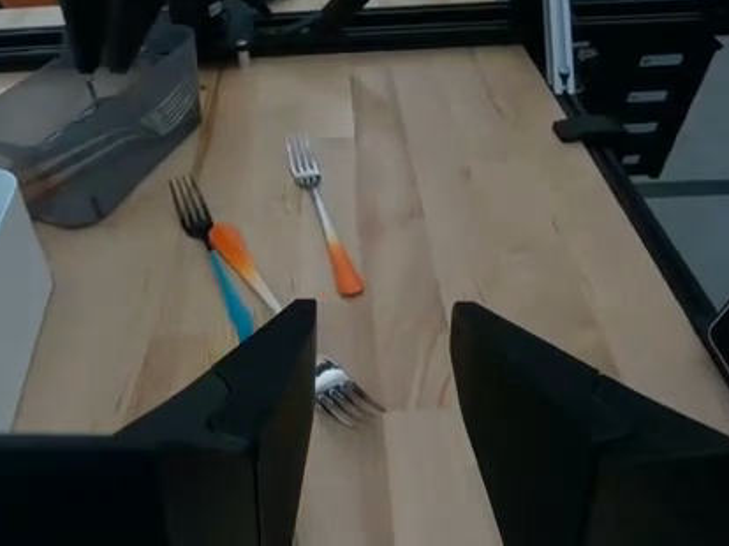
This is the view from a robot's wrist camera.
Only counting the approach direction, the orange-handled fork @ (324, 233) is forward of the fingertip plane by 12 inches.
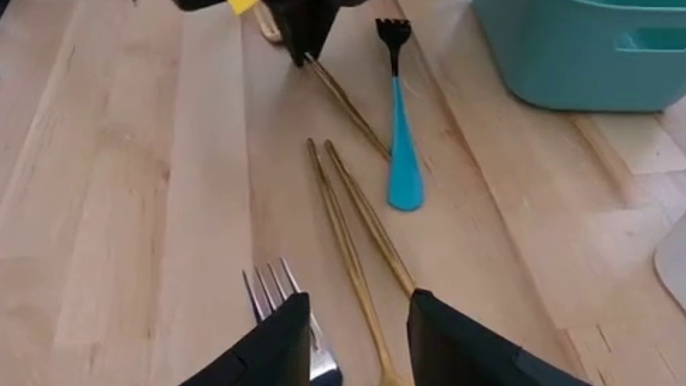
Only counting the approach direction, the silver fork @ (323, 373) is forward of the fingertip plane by 3 inches.
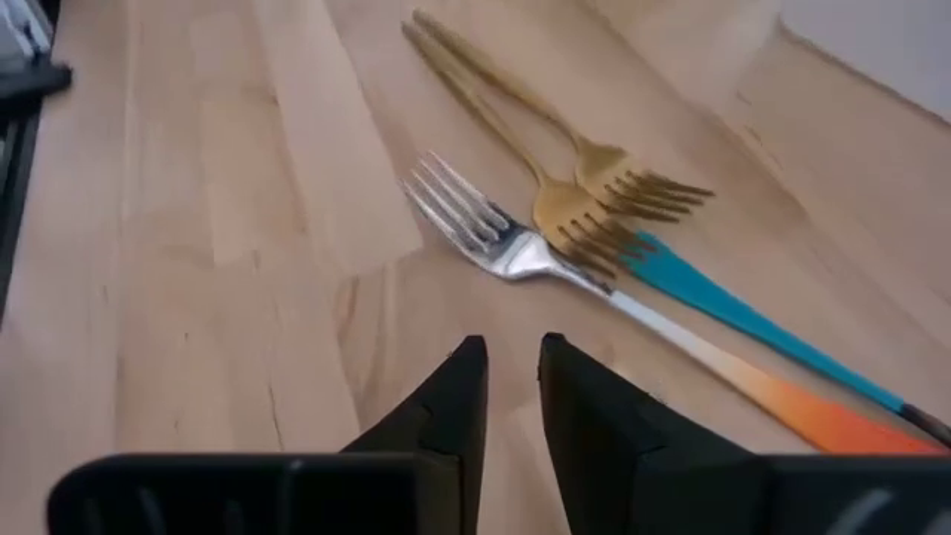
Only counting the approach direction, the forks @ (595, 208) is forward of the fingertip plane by 4 inches.
